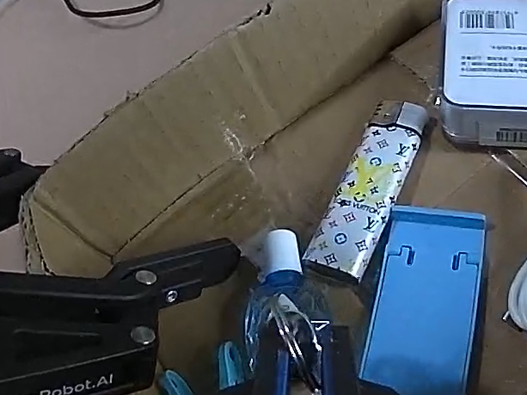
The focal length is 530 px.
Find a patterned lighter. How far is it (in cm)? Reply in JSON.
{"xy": [371, 203], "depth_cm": 19.7}
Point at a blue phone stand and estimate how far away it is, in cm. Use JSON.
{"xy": [432, 315], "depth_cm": 17.6}
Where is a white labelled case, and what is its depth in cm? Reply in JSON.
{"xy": [526, 74], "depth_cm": 18.8}
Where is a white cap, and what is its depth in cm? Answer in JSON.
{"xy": [282, 251], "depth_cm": 19.2}
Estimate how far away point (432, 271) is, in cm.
18.6
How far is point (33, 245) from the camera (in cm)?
17.4
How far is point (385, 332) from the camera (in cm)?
17.7
